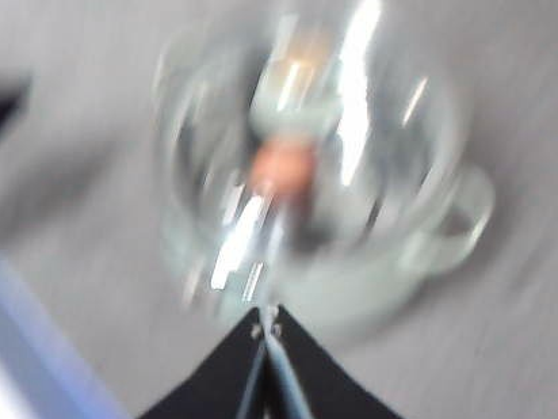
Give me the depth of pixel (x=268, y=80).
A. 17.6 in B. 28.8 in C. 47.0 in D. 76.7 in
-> A.
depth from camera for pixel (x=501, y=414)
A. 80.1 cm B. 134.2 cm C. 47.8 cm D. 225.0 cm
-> C.
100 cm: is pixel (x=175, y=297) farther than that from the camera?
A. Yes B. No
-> B.
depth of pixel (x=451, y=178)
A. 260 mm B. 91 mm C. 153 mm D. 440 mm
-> D.
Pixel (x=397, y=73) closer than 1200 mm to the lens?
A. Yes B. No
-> A.
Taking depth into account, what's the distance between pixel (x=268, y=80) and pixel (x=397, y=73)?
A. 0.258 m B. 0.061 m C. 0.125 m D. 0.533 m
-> C.
